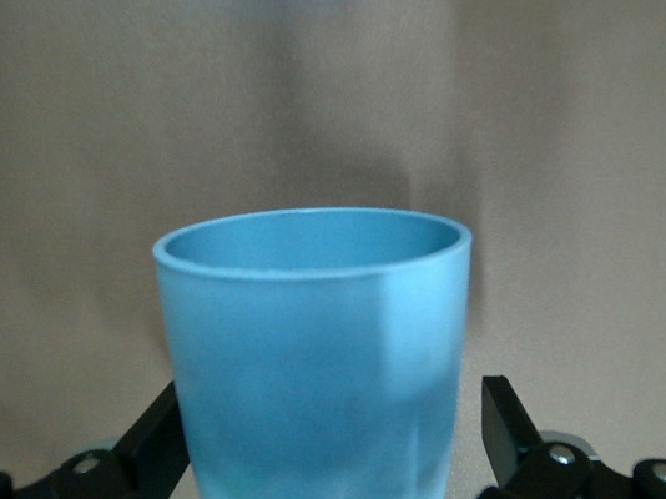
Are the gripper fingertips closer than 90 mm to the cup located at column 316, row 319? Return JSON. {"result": true}
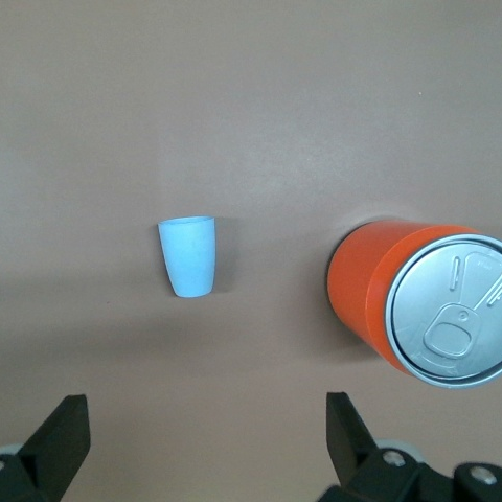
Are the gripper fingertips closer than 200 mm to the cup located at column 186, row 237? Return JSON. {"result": false}
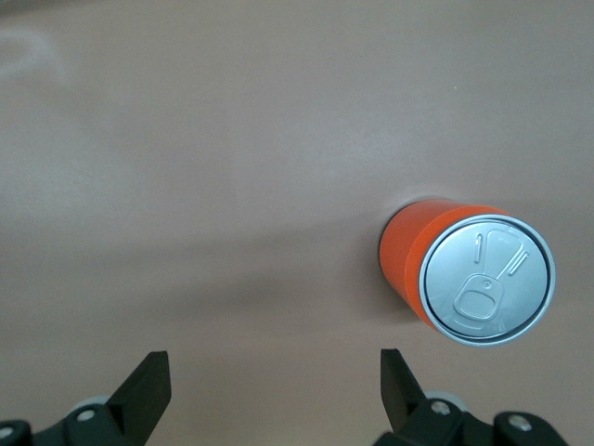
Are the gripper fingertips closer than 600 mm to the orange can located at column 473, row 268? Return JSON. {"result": true}
